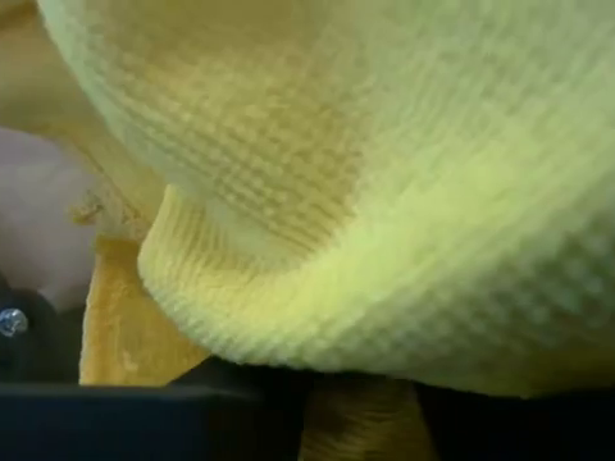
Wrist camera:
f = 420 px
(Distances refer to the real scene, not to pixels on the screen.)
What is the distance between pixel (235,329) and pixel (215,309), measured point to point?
0.3 inches
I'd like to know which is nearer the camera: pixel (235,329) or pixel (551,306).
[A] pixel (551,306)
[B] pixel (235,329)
A
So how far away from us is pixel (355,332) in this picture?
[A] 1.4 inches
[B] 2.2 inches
B
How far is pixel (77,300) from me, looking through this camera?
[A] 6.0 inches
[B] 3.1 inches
A
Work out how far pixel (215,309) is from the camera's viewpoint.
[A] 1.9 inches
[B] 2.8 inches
B
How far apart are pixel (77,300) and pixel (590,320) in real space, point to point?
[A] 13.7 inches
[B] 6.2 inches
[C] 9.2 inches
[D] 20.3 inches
B
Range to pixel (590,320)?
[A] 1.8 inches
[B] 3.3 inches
A
